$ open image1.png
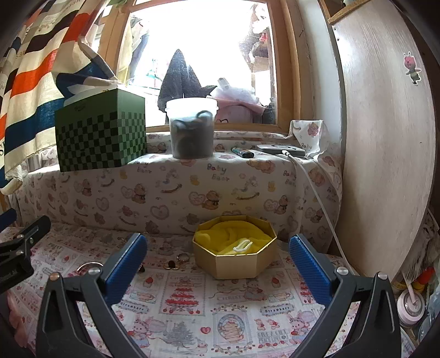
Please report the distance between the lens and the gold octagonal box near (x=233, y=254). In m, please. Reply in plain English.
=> The photo places the gold octagonal box near (x=233, y=254) at a depth of 0.19 metres.
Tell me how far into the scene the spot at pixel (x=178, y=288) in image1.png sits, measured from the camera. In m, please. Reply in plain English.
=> The z-distance from the camera to the spot at pixel (x=178, y=288) in image1.png is 0.18 metres.
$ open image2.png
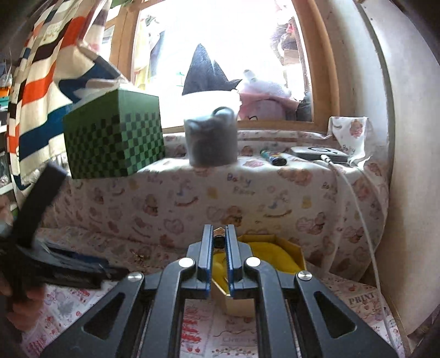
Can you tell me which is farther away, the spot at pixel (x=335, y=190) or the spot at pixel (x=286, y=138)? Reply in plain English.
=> Of the spot at pixel (x=335, y=190) and the spot at pixel (x=286, y=138), the one farther from the camera is the spot at pixel (x=286, y=138).
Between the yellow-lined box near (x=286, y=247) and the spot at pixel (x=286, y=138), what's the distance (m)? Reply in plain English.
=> From the yellow-lined box near (x=286, y=247) to the spot at pixel (x=286, y=138) it is 0.19 metres.
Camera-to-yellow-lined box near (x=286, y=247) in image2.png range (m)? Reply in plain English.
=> Along the camera's viewing axis, the yellow-lined box near (x=286, y=247) in image2.png is 0.21 metres out.
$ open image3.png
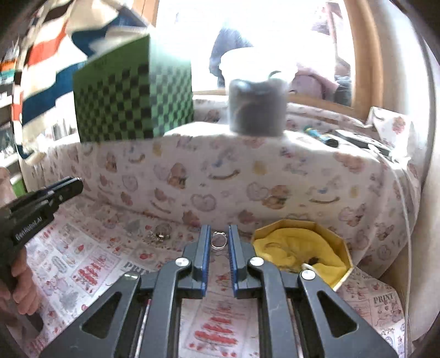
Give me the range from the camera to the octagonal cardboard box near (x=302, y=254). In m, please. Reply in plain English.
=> Judging by eye, the octagonal cardboard box near (x=302, y=254) is 0.18 metres from the camera.
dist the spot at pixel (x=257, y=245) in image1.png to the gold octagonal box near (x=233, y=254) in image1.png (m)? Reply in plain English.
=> The distance separating the spot at pixel (x=257, y=245) in image1.png and the gold octagonal box near (x=233, y=254) in image1.png is roughly 0.04 metres.
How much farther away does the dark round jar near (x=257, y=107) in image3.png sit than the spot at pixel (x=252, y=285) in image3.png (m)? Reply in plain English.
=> Taking the spot at pixel (x=252, y=285) in image3.png as the reference, the dark round jar near (x=257, y=107) in image3.png is farther away by 0.11 metres.
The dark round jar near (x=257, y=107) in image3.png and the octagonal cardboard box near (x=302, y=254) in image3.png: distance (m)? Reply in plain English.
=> A straight line from the dark round jar near (x=257, y=107) in image3.png to the octagonal cardboard box near (x=302, y=254) in image3.png would be 0.18 metres long.
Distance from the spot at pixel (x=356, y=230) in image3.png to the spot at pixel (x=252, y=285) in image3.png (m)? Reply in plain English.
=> The real-world distance between the spot at pixel (x=252, y=285) in image3.png and the spot at pixel (x=356, y=230) in image3.png is approximately 0.23 metres.
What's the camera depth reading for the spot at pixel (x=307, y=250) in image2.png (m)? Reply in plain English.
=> Looking through the camera, the spot at pixel (x=307, y=250) in image2.png is about 0.23 metres away.
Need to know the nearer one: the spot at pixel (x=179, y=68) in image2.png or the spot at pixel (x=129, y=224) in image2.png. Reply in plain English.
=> Comparing the spot at pixel (x=179, y=68) in image2.png and the spot at pixel (x=129, y=224) in image2.png, the smaller distance from the camera belongs to the spot at pixel (x=129, y=224) in image2.png.
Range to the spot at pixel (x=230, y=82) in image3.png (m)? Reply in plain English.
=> The spot at pixel (x=230, y=82) in image3.png lies at roughly 0.17 metres from the camera.
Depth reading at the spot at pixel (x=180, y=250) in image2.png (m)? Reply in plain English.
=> Judging by eye, the spot at pixel (x=180, y=250) in image2.png is 0.27 metres from the camera.
